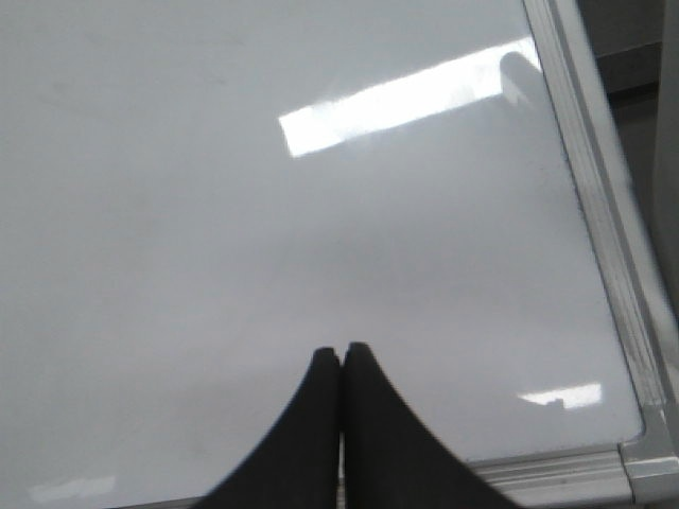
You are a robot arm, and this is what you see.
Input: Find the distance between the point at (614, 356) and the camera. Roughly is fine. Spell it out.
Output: Twenty centimetres
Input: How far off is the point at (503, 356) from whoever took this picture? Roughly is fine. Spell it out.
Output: Twenty-one centimetres
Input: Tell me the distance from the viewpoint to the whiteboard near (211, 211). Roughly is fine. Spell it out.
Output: Twenty-four centimetres
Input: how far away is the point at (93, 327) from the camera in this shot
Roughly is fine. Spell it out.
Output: Twenty-four centimetres
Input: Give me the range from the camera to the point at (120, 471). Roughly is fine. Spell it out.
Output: Twenty-three centimetres
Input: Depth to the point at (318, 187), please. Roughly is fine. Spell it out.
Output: Twenty-four centimetres
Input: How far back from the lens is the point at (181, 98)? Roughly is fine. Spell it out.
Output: Twenty-six centimetres
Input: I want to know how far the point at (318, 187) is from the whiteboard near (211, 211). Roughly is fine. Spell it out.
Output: Five centimetres
